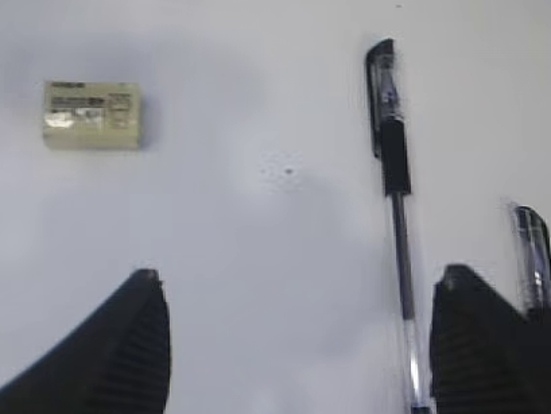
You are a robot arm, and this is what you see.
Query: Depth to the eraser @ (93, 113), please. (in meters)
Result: 0.232 m
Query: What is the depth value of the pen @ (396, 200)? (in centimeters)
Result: 25.3 cm
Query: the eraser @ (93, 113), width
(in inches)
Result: 0.9 in
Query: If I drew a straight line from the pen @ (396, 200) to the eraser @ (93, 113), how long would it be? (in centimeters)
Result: 11.6 cm
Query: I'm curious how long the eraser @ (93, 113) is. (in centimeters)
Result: 3.4 cm
